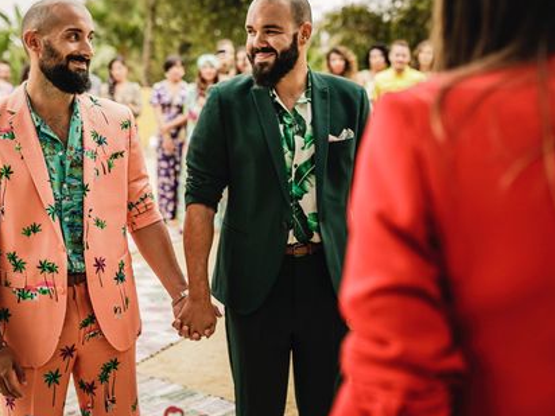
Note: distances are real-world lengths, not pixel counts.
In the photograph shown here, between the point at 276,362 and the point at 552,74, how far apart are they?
2088 millimetres

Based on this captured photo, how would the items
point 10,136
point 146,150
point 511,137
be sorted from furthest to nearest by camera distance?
point 146,150 → point 10,136 → point 511,137

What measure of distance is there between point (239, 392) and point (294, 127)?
105 centimetres

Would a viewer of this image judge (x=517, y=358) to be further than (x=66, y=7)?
No

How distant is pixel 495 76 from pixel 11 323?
211 cm

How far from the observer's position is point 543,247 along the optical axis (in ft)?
3.23

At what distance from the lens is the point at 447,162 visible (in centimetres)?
102

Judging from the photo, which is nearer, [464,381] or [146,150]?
[464,381]

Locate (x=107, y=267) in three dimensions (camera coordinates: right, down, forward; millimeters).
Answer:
(-611, 212, 2784)

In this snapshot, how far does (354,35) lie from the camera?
21470 mm

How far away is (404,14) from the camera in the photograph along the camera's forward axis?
2104 centimetres

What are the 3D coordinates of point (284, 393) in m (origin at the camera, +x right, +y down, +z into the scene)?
(0.03, 0.72, 2.98)

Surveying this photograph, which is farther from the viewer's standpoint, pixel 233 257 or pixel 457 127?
pixel 233 257

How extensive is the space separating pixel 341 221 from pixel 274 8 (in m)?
0.84

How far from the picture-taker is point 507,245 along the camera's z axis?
998mm

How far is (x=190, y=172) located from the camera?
297cm

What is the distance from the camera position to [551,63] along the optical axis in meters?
1.03

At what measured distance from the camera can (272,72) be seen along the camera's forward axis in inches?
114

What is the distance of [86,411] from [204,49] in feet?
67.8

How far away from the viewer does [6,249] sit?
105 inches

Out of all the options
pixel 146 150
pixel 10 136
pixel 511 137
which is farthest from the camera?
pixel 146 150

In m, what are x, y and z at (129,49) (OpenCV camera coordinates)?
(-4.65, -5.02, 24.26)

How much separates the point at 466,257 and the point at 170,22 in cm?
2335
